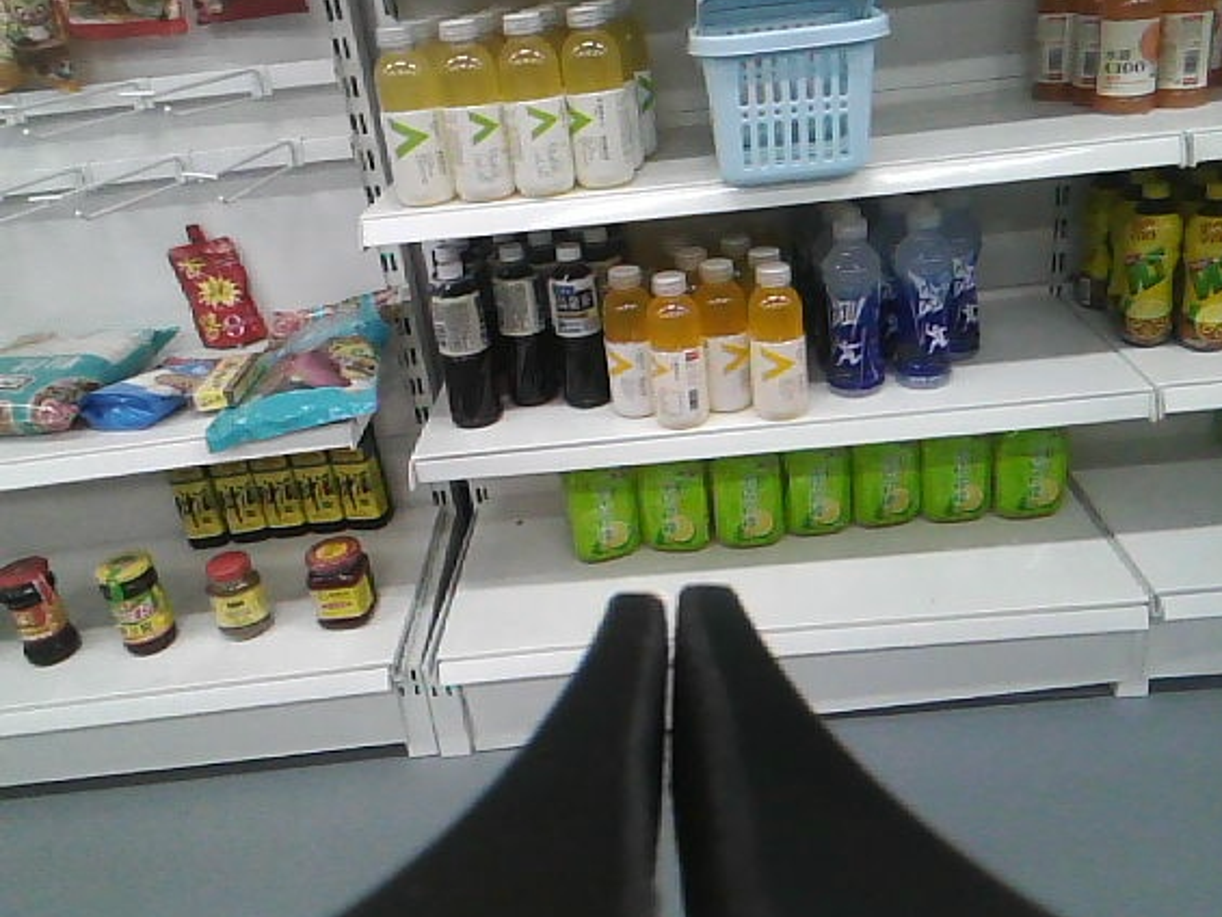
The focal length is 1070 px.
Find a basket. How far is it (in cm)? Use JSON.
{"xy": [790, 72], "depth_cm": 106.1}
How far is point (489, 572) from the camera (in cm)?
149.6
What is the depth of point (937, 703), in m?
1.386
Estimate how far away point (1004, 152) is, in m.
1.147
